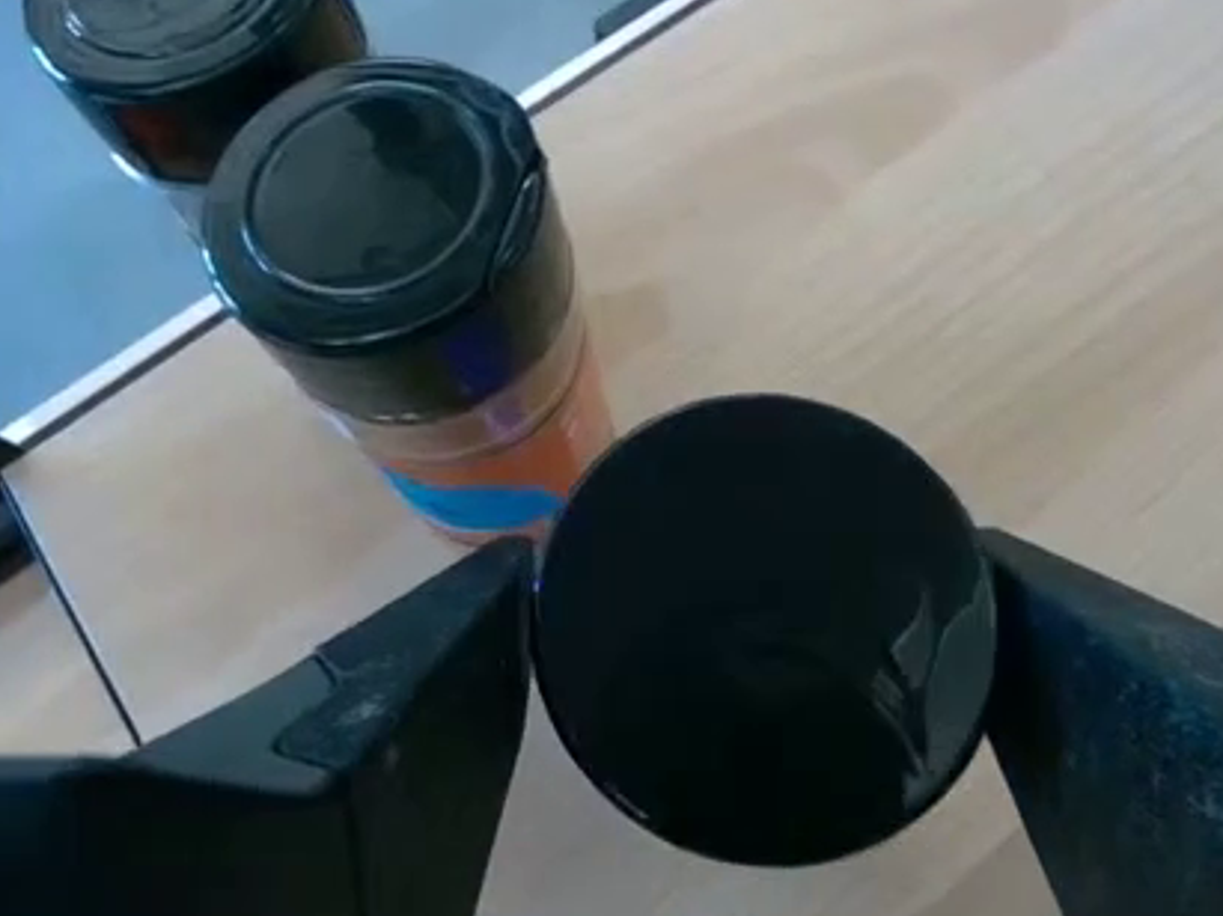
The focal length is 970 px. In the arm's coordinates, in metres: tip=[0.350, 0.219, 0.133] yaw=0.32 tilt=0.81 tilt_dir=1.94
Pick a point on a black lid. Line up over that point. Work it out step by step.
Black lid: pixel (385, 239)
Going straight down, the gripper lands at: (735, 577)
Offset right in the image ≈ -0.040 m
Offset up in the image ≈ 0.038 m
Image right, in the arm's axes = (cos(yaw), sin(yaw)) = (cos(0.32), sin(0.32)) = (0.949, 0.315)
Image up, in the arm's axes = (-sin(yaw), cos(yaw)) = (-0.315, 0.949)
Move = offset right × image right + offset up × image up = -0.040 × (0.949, 0.315) + 0.038 × (-0.315, 0.949) = (-0.050, 0.023) m
Target = tip + move = (0.350, 0.219) + (-0.050, 0.023) = (0.300, 0.242) m
Distance to move = √((-0.050)² + 0.023²) = 0.055 m
Lined up before moving (within 0.02 m)? 0.055 ≥ 0.02, so no
